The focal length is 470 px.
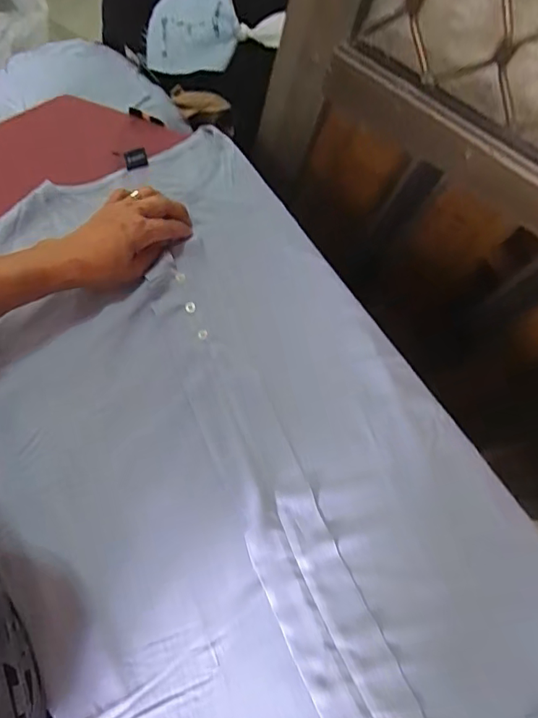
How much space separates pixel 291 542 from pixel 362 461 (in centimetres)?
10.9

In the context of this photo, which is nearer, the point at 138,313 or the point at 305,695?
the point at 305,695

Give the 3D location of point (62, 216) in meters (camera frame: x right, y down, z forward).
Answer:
(-0.241, -0.151, 0.523)

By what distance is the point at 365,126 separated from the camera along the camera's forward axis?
656 millimetres

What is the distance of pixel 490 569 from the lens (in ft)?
1.46

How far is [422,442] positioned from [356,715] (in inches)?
10.19

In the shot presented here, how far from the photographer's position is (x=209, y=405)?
0.46m

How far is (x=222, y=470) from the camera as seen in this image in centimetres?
43.4

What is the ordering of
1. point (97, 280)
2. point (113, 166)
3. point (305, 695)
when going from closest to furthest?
point (305, 695) < point (97, 280) < point (113, 166)

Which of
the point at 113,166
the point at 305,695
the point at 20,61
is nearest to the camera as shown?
the point at 305,695

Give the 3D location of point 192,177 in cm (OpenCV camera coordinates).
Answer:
(-10.1, -19.5, 57.3)

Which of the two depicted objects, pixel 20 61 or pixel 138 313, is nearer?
pixel 138 313

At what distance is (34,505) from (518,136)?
534 millimetres

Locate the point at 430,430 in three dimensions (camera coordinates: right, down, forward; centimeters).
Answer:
(15.1, 8.3, 50.0)

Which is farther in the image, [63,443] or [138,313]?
[138,313]

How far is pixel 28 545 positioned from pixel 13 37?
155.4cm

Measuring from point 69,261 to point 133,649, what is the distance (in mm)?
360

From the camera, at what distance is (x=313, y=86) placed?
21.35 inches

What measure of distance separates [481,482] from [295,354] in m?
0.22

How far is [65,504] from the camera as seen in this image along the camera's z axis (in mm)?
393

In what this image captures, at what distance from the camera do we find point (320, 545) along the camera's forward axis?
16.73 inches

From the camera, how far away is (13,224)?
1.632 ft

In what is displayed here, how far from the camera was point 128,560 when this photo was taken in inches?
15.24
